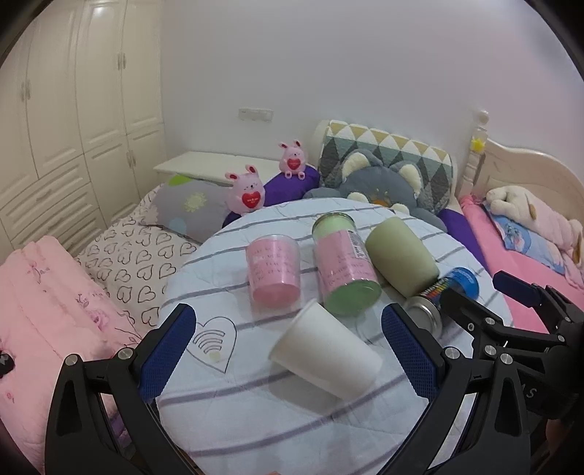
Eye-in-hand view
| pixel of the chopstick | Not found. |
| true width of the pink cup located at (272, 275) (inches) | 2.3 |
